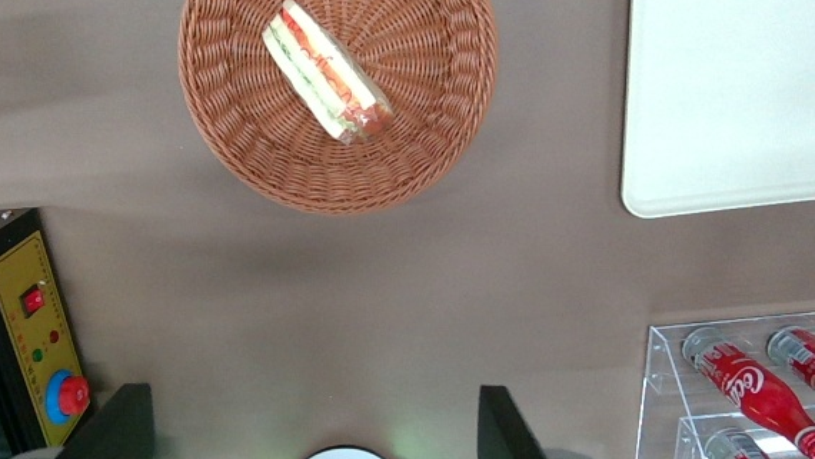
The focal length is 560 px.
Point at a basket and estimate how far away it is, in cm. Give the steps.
Position in the image: (228, 137)
Opposite edges: (180, 70), (496, 28)
Size in the image = sqrt((496 - 180)^2 + (70 - 28)^2) = 319 px
Real size ≈ 29.0 cm
Distance = focal length * real size / size in the image = 560 * 29.0 / 319 = 50.9 cm
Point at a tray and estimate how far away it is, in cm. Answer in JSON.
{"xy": [722, 82], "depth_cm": 57.4}
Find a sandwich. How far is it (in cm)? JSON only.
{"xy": [328, 73], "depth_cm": 46.7}
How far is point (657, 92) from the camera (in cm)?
57.6
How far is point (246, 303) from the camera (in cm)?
65.4
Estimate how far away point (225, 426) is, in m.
0.716
